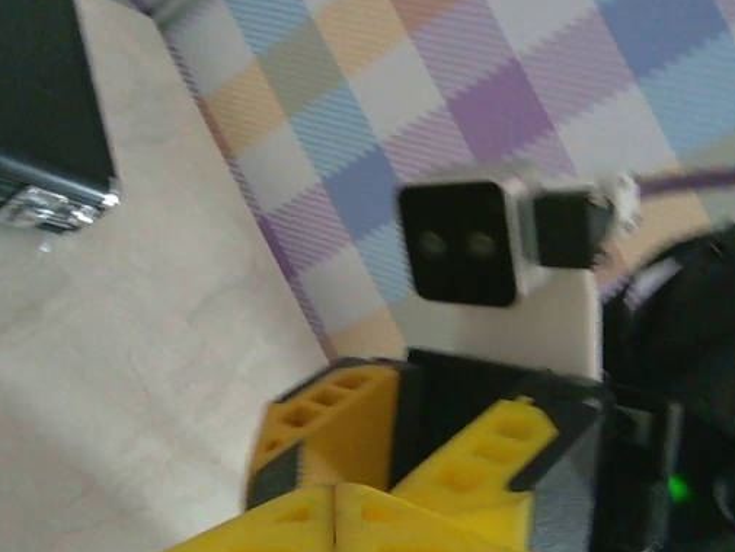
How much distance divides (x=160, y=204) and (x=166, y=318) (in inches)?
4.97

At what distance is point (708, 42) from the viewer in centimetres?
59.0

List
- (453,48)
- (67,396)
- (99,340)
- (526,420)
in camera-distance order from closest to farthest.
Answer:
(526,420)
(67,396)
(99,340)
(453,48)

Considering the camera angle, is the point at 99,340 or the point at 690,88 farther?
the point at 690,88

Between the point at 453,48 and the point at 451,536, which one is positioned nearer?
the point at 451,536

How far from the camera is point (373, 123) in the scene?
2.278 feet

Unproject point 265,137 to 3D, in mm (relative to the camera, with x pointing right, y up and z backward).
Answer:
(-131, 177, -735)

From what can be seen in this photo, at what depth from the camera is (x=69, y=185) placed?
345mm

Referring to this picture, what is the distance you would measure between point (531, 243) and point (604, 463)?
0.218 ft

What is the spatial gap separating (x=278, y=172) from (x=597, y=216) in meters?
0.607

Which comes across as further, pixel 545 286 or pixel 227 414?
pixel 227 414

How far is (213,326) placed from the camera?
0.511 m

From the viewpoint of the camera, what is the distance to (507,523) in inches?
4.49

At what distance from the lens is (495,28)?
64.3cm

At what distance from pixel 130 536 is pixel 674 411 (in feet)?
1.028

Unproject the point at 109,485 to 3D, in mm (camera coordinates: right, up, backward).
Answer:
(-160, -130, -339)

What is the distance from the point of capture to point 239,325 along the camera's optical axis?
0.549 m

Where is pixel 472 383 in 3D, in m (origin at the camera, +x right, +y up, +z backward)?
(0.033, -0.034, -0.183)

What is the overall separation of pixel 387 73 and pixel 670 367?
546 mm

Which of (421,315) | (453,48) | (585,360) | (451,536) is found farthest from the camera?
(421,315)

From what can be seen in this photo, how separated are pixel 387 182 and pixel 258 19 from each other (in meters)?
0.262

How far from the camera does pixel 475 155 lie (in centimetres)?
66.6

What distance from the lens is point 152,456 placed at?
379 mm
